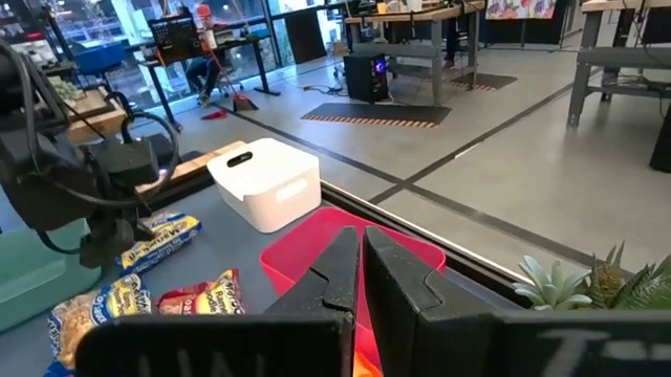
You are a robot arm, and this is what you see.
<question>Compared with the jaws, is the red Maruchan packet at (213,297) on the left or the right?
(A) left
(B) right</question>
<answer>(A)</answer>
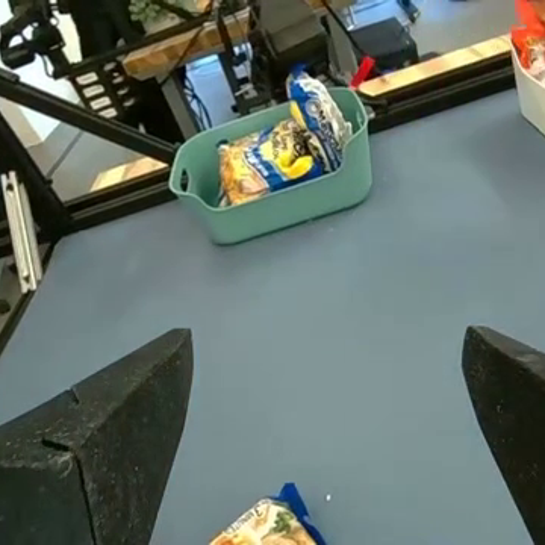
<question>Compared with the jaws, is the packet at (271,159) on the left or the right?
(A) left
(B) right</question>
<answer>(A)</answer>
